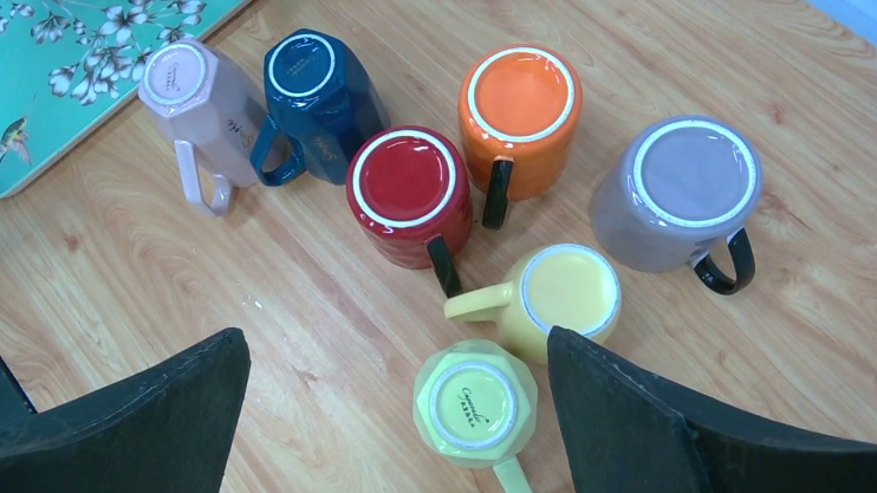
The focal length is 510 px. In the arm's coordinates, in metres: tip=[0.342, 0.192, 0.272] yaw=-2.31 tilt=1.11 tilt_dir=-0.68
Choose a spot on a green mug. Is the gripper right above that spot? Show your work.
Green mug: at (475, 384)
Going straight down, the gripper lands at: (424, 370)
Gap right in the picture ≈ 0.029 m
Gap up in the picture ≈ -0.008 m
Picture right, in the arm's axes = (cos(yaw), sin(yaw)) = (cos(-2.31), sin(-2.31)) = (-0.674, -0.739)
Picture up, in the arm's axes = (-sin(yaw), cos(yaw)) = (0.739, -0.674)
Move = gap right · picture right + gap up · picture up = 0.029 · (-0.674, -0.739) + (-0.008) · (0.739, -0.674) = (-0.025, -0.016) m
Goal = tip + move = (0.342, 0.192) + (-0.025, -0.016) = (0.317, 0.176) m
Distance to move = √((-0.025)² + (-0.016)²) = 0.030 m
Lined up (within 0.02 m)? 0.030 ≥ 0.02, so no
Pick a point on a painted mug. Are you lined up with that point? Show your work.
Painted mug: at (520, 91)
Going straight down, the gripper lands at: (424, 370)
Gap right in the picture ≈ 0.067 m
Gap up in the picture ≈ 0.184 m
Picture right, in the arm's axes = (cos(yaw), sin(yaw)) = (cos(-2.31), sin(-2.31)) = (-0.674, -0.739)
Picture up, in the arm's axes = (-sin(yaw), cos(yaw)) = (0.739, -0.674)
Move = gap right · picture right + gap up · picture up = 0.067 · (-0.674, -0.739) + 0.184 · (0.739, -0.674) = (0.091, -0.174) m
Goal = tip + move = (0.342, 0.192) + (0.091, -0.174) = (0.433, 0.018) m
Distance to move = √(0.091² + (-0.174)²) = 0.196 m
Lined up (within 0.02 m)? 0.196 ≥ 0.02, so no
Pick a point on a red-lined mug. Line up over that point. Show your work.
Red-lined mug: at (409, 189)
Going straight down, the gripper lands at: (424, 370)
Gap right in the picture ≈ -0.009 m
Gap up in the picture ≈ 0.119 m
Picture right, in the arm's axes = (cos(yaw), sin(yaw)) = (cos(-2.31), sin(-2.31)) = (-0.674, -0.739)
Picture up, in the arm's axes = (-sin(yaw), cos(yaw)) = (0.739, -0.674)
Move = gap right · picture right + gap up · picture up = -0.009 · (-0.674, -0.739) + 0.119 · (0.739, -0.674) = (0.094, -0.074) m
Goal = tip + move = (0.342, 0.192) + (0.094, -0.074) = (0.436, 0.118) m
Distance to move = √(0.094² + (-0.074)²) = 0.120 m
Lined up already (within 0.02 m)? 0.120 ≥ 0.02, so no
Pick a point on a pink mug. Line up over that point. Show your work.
Pink mug: at (200, 95)
Going straight down, the gripper lands at: (424, 370)
Gap right in the picture ≈ -0.151 m
Gap up in the picture ≈ 0.188 m
Picture right, in the arm's axes = (cos(yaw), sin(yaw)) = (cos(-2.31), sin(-2.31)) = (-0.674, -0.739)
Picture up, in the arm's axes = (-sin(yaw), cos(yaw)) = (0.739, -0.674)
Move = gap right · picture right + gap up · picture up = -0.151 · (-0.674, -0.739) + 0.188 · (0.739, -0.674) = (0.241, -0.015) m
Goal = tip + move = (0.342, 0.192) + (0.241, -0.015) = (0.583, 0.177) m
Distance to move = √(0.241² + (-0.015)²) = 0.241 m
Lined up already (within 0.02 m)? 0.241 ≥ 0.02, so no
